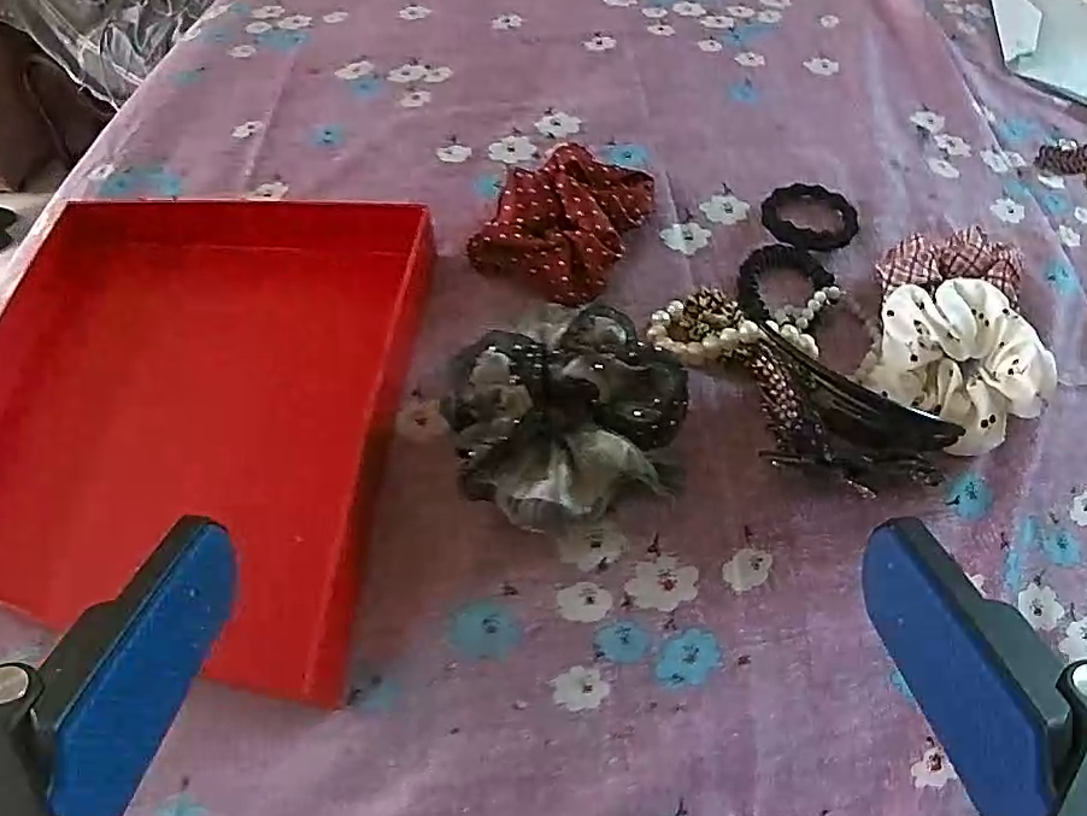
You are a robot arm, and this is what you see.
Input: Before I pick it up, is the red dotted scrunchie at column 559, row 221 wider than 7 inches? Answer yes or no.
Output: No.
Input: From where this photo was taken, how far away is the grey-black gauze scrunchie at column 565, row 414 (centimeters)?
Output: 28.7 centimeters.
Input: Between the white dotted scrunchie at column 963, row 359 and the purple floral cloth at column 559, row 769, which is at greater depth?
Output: The white dotted scrunchie.
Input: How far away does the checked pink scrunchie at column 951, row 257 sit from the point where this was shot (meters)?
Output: 0.344 meters.
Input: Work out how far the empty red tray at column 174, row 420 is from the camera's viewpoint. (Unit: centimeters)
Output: 32.2 centimeters.
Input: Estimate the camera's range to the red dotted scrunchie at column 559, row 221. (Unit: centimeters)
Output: 37.0 centimeters.
